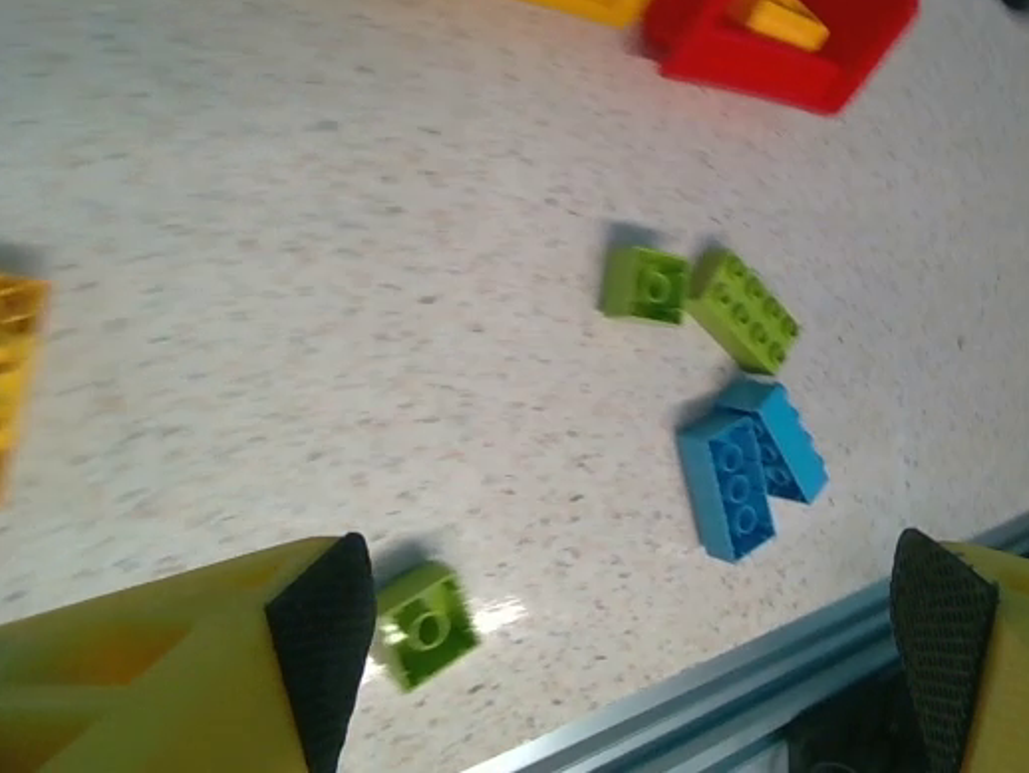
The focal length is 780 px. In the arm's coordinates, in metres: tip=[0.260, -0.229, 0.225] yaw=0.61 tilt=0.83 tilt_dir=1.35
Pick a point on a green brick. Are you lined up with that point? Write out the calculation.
Green brick: at (732, 305)
Spot straight below the gripper: (240, 421)
Error right in the image ≈ 0.213 m
Error up in the image ≈ 0.044 m
Image right, in the arm's axes = (cos(yaw), sin(yaw)) = (cos(0.61), sin(0.61)) = (0.820, 0.573)
Image up, in the arm's axes = (-sin(yaw), cos(yaw)) = (-0.573, 0.820)
Move = error right × image right + error up × image up = 0.213 × (0.820, 0.573) + 0.044 × (-0.573, 0.820) = (0.149, 0.158) m
New position = tip + move = (0.260, -0.229) + (0.149, 0.158) = (0.409, -0.071) m
Length of the move = √(0.149² + 0.158²) = 0.217 m
Lined up (within 0.02 m)? 0.217 ≥ 0.02, so no
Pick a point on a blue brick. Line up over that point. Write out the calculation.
Blue brick: at (724, 469)
Spot straight below the gripper: (240, 421)
Error right in the image ≈ 0.206 m
Error up in the image ≈ -0.035 m
Image right, in the arm's axes = (cos(yaw), sin(yaw)) = (cos(0.61), sin(0.61)) = (0.820, 0.573)
Image up, in the arm's axes = (-sin(yaw), cos(yaw)) = (-0.573, 0.820)
Move = error right × image right + error up × image up = 0.206 × (0.820, 0.573) + (-0.035) × (-0.573, 0.820) = (0.189, 0.089) m
New position = tip + move = (0.260, -0.229) + (0.189, 0.089) = (0.449, -0.140) m
Length of the move = √(0.189² + 0.089²) = 0.209 m
Lined up to begin with (within 0.02 m)? 0.209 ≥ 0.02, so no
